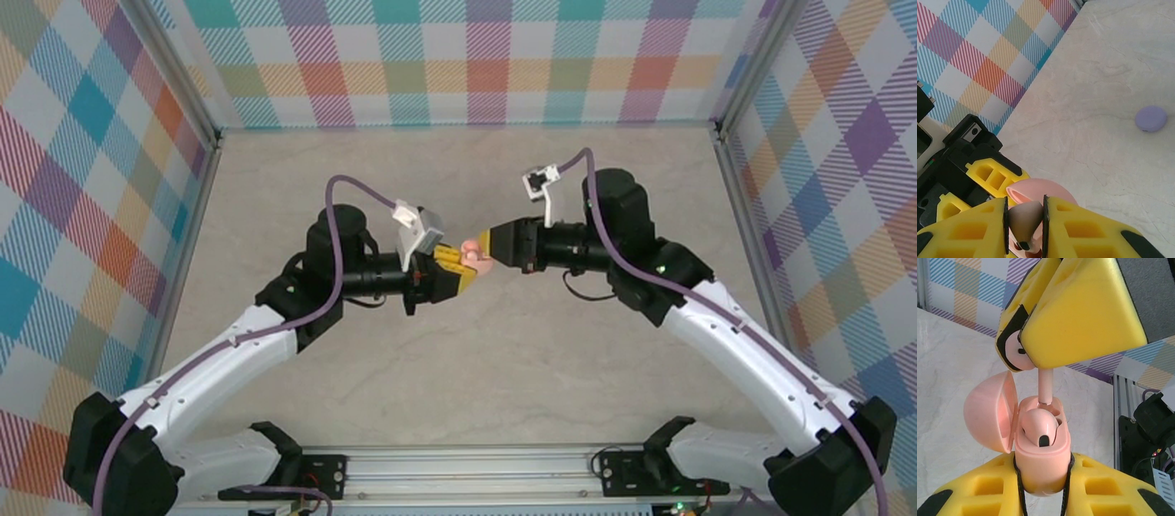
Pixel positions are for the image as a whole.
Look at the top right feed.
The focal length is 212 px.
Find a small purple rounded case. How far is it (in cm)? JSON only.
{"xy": [1152, 119], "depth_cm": 36.6}
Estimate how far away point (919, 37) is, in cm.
57.9
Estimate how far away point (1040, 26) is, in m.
0.747
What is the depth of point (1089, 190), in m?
0.409
